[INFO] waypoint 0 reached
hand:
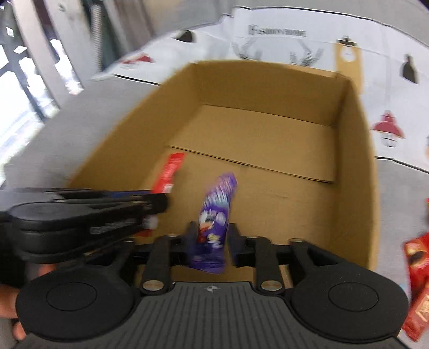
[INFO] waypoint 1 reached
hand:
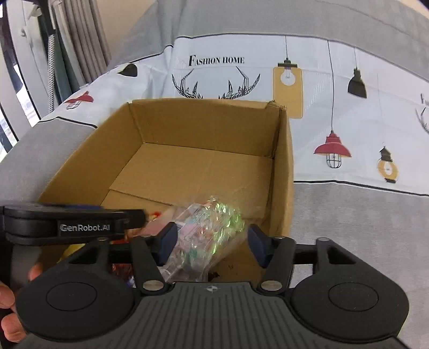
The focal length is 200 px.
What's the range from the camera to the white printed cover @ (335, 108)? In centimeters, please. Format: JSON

{"estimate_cm": 33.3}

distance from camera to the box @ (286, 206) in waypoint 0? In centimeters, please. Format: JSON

{"estimate_cm": 23.8}

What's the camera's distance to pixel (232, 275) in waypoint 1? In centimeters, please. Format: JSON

{"estimate_cm": 21.2}

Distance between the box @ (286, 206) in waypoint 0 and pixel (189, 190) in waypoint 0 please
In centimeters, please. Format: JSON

{"estimate_cm": 13.2}

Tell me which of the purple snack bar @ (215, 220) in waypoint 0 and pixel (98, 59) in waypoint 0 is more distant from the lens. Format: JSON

{"estimate": "pixel (98, 59) in waypoint 0"}

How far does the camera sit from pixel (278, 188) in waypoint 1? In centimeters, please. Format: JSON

{"estimate_cm": 22.0}

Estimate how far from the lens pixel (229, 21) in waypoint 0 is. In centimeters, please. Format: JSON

{"estimate_cm": 37.6}

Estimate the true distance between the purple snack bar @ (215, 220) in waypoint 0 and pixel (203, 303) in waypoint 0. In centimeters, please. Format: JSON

{"estimate_cm": 8.5}

